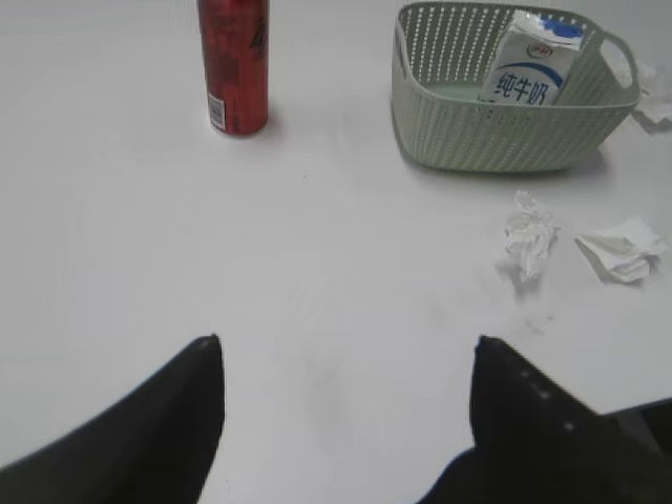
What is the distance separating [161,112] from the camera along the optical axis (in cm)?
50.5

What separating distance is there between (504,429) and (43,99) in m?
0.540

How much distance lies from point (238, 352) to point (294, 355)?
3.9 cm

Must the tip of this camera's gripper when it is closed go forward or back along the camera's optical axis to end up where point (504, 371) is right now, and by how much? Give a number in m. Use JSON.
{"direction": "back", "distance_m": 0.021}

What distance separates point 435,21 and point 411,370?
0.342m

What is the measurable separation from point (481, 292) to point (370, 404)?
132 mm

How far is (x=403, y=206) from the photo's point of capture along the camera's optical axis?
459 mm

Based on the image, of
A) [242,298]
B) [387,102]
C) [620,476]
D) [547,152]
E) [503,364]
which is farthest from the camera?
[387,102]

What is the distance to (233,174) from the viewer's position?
1.526ft

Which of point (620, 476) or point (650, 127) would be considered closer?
point (620, 476)

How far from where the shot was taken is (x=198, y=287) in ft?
1.286

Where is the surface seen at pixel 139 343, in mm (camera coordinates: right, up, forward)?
(-139, -74, 360)

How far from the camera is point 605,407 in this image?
361 mm

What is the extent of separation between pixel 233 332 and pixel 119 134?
23.5 cm

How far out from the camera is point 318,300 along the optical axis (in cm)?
39.3

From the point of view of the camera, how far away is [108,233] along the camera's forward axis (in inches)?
16.34

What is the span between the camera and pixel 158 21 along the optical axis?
59.5 centimetres

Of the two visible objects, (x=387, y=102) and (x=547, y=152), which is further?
(x=387, y=102)

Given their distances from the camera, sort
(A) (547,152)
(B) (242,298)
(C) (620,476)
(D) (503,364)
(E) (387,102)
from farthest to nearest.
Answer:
1. (E) (387,102)
2. (A) (547,152)
3. (B) (242,298)
4. (D) (503,364)
5. (C) (620,476)

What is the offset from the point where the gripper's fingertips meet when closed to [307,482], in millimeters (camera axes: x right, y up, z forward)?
(-21, -116, 195)

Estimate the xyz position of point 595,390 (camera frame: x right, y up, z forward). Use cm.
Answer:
(18.2, -10.8, 36.9)

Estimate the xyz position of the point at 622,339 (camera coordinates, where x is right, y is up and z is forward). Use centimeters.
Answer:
(21.6, -7.8, 39.6)

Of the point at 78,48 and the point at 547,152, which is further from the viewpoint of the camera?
the point at 78,48

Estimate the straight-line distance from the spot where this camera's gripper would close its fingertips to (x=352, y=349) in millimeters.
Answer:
256

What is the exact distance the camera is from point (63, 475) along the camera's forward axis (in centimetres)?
6.7

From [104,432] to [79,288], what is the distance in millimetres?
342

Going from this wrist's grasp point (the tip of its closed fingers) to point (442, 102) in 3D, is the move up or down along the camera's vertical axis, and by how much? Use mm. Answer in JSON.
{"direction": "up", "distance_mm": 140}
